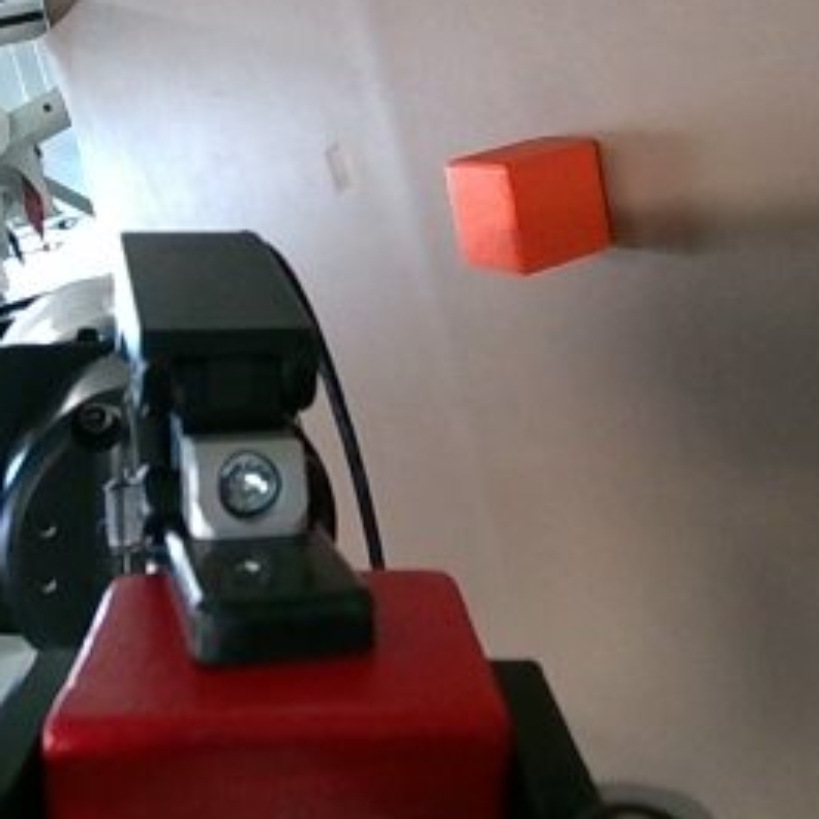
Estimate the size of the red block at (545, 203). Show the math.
True span ~ 7.1 cm
Opposite edges: (454, 220), (604, 192)
Span in pixels = sqrt((604 - 454)**2 + (220 - 192)**2) = 153 px
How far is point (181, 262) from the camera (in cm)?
23.0
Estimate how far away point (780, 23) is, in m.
0.404
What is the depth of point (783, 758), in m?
0.517
